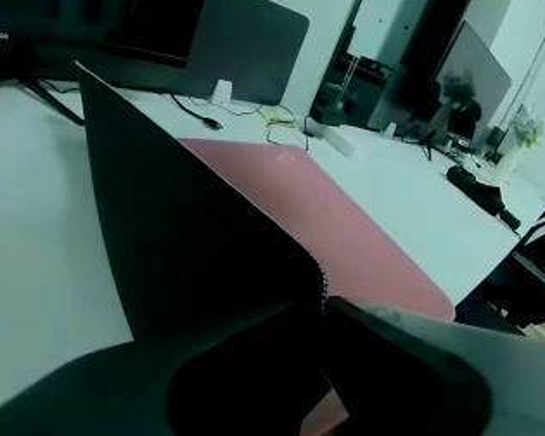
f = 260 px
Which one is more distant from the lens: point (289, 199) or point (194, 80)? Answer: point (194, 80)
How far away from the viewer does point (372, 14) sit? Answer: about 0.872 m
Need depth of point (538, 28) from the camera. Answer: about 1.029 m
Can you see whether point (410, 251) or point (512, 54) is farther from the camera? Answer: point (512, 54)
